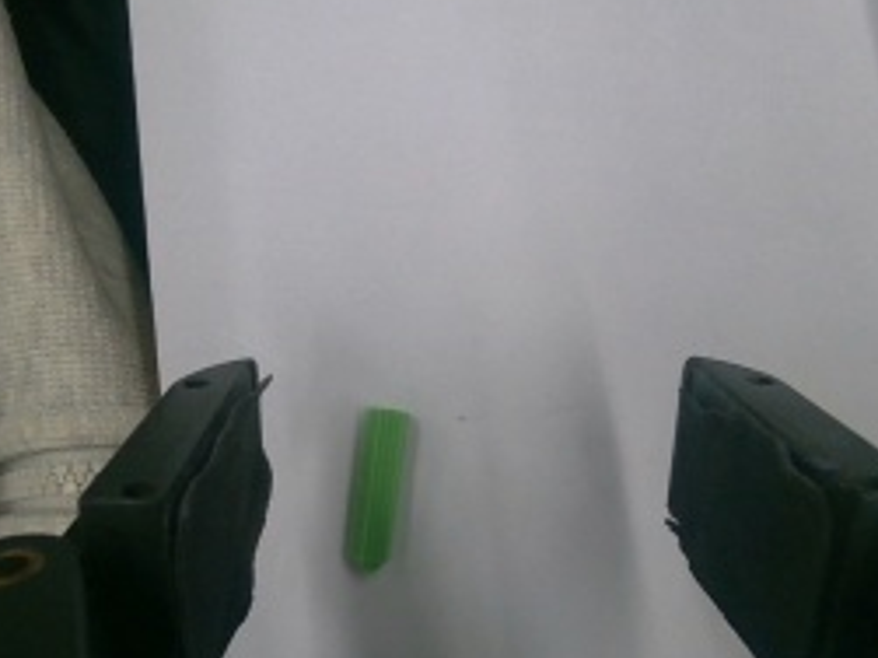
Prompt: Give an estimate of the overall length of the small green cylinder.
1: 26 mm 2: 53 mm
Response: 1: 26 mm

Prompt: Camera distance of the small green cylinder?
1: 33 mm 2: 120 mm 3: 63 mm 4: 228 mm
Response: 2: 120 mm

